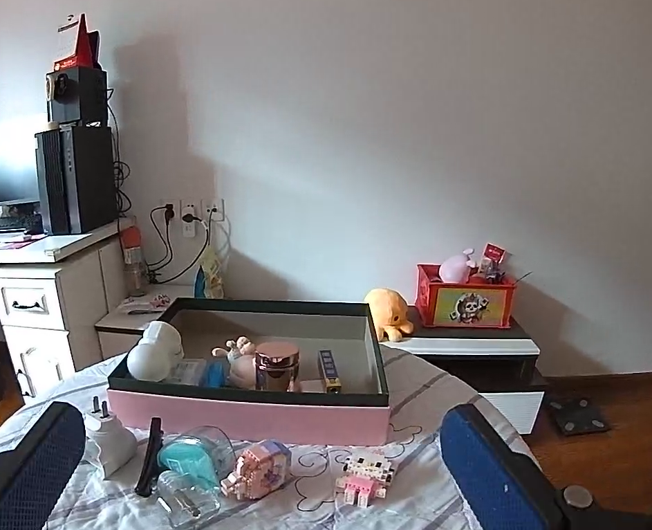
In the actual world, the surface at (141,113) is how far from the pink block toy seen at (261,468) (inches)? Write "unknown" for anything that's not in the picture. About 58.7 in.
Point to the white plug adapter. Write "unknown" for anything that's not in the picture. (113,440)
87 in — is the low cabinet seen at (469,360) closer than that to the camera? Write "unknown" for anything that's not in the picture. Yes.
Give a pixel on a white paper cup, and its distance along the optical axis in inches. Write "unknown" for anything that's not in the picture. unknown
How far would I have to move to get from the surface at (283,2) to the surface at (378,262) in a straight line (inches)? About 39.8 in.
